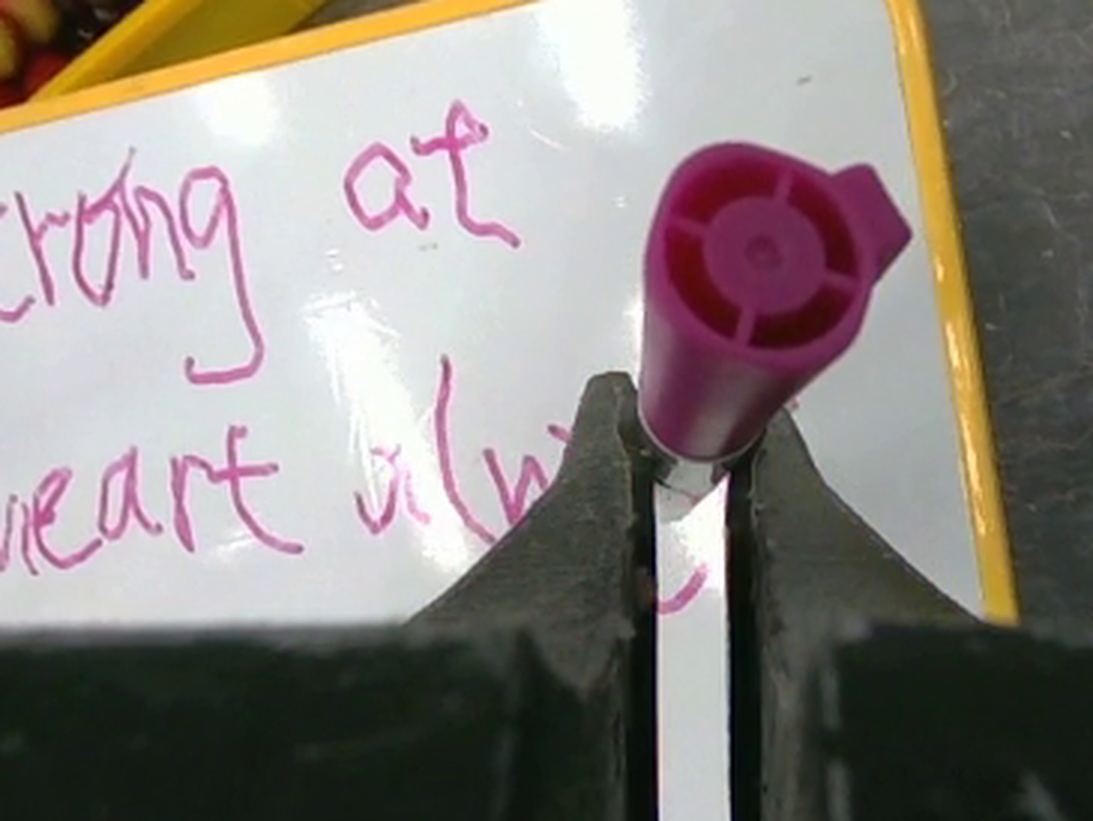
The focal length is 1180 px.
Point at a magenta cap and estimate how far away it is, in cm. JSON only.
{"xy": [768, 250], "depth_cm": 6.4}
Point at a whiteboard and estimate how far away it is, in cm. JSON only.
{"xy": [217, 340], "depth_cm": 28.6}
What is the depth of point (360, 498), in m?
0.277
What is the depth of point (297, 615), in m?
0.288
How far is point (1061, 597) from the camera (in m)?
0.318
